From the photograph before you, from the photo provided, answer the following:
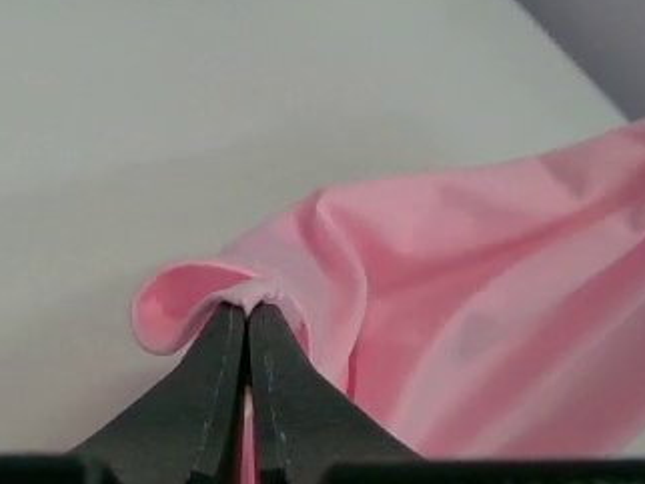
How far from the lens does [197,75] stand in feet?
2.093

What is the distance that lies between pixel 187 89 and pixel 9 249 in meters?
0.215

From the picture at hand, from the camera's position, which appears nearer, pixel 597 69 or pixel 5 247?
pixel 5 247

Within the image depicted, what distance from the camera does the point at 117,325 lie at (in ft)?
1.541

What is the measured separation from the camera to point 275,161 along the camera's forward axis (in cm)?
60.8

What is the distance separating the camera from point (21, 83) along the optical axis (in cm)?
56.1

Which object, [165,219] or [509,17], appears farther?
[509,17]

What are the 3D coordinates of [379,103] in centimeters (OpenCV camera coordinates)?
(4.9, -12.4, 70.2)

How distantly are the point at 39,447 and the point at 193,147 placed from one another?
0.850 feet

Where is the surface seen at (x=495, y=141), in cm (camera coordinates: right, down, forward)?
(15.6, -9.2, 72.7)

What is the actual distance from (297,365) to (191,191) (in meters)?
0.463

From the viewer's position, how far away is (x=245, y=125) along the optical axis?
0.620m

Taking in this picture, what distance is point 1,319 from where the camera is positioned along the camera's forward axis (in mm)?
443

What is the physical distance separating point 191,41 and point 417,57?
23.2 centimetres

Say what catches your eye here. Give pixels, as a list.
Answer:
- pink cloth (533, 313)

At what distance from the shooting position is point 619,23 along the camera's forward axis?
89.7 centimetres

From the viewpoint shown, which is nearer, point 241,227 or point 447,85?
point 241,227

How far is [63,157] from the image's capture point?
1.754 feet
